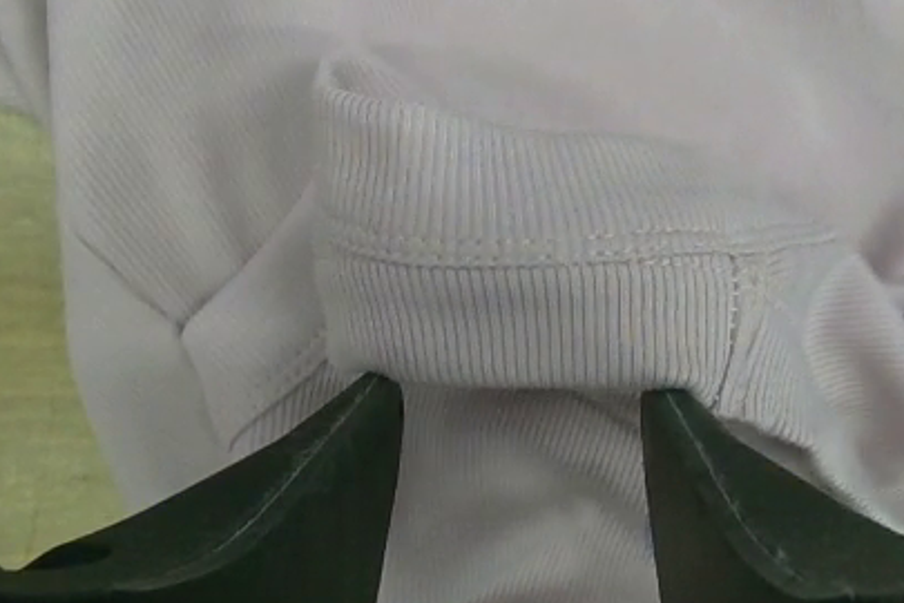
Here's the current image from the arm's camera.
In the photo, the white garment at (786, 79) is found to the right of the gripper.
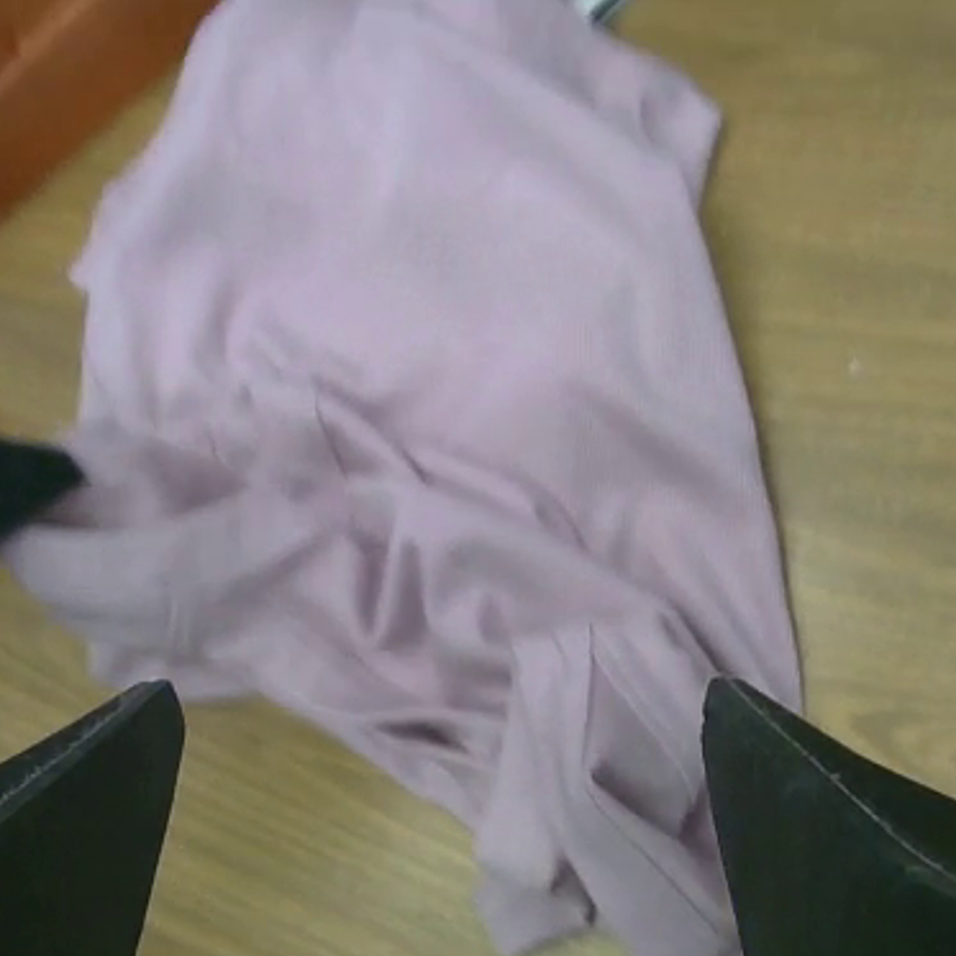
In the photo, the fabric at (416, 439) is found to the left of the gripper.
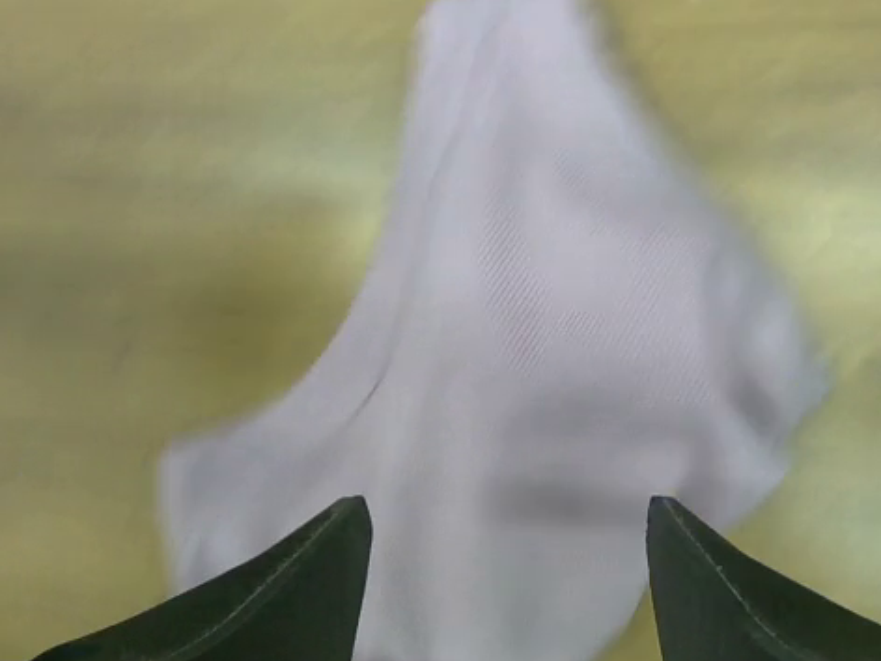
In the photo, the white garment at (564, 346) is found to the right of the gripper.
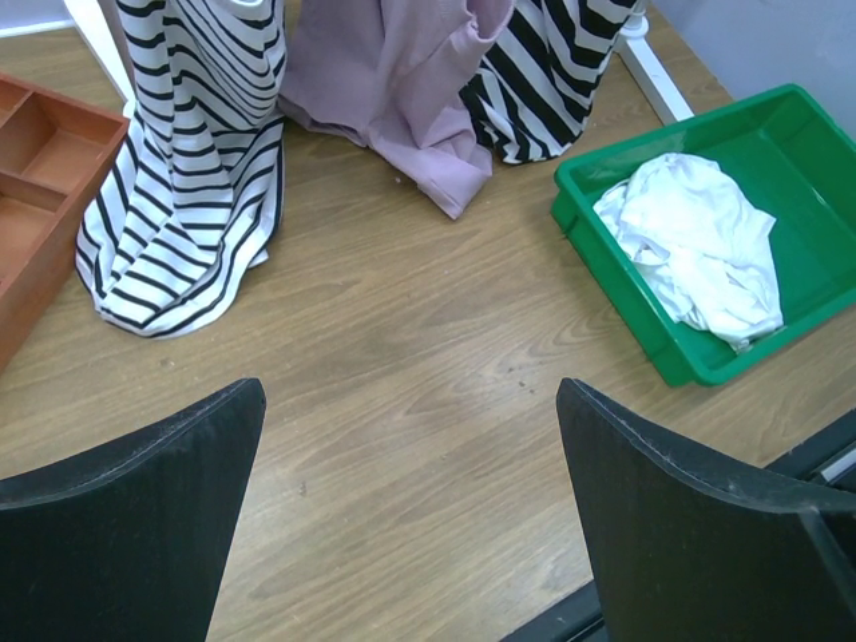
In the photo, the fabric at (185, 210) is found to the left of the gripper.
